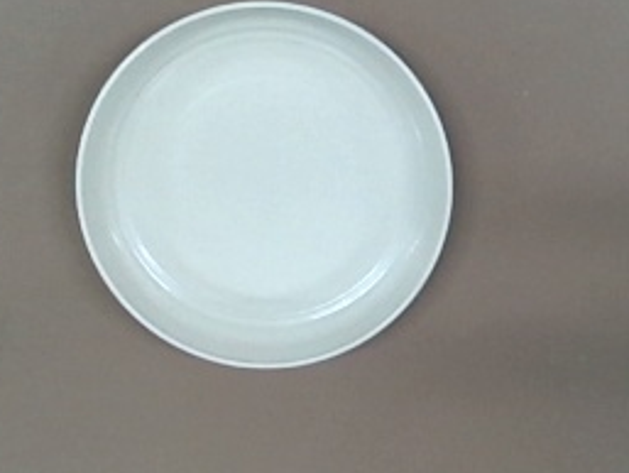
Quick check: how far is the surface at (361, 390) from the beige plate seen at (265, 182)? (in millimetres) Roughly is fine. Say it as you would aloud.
One hundred thirty-six millimetres.

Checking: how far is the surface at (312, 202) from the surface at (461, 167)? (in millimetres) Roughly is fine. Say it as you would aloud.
Eighty-four millimetres.

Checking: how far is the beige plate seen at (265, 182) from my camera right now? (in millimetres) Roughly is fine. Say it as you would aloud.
Five hundred nineteen millimetres.

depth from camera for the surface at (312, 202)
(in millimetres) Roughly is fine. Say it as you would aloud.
Five hundred twenty-two millimetres.

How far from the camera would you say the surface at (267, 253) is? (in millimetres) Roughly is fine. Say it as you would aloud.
Five hundred thirty millimetres.

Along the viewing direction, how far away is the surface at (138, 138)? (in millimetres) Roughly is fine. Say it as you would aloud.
Five hundred eight millimetres.

